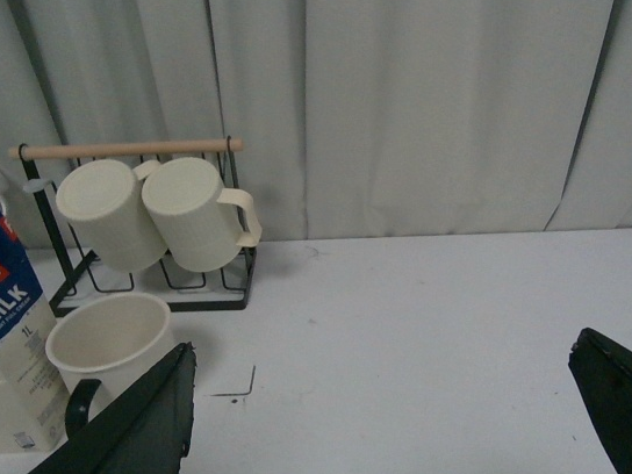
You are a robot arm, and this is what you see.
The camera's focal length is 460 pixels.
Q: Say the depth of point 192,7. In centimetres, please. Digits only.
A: 46.1
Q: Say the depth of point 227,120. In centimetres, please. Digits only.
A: 53.1
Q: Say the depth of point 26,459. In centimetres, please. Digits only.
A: 37.5
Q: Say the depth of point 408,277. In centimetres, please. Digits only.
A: 57.1
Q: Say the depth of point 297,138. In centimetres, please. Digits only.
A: 55.1
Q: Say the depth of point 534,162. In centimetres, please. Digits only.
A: 56.8
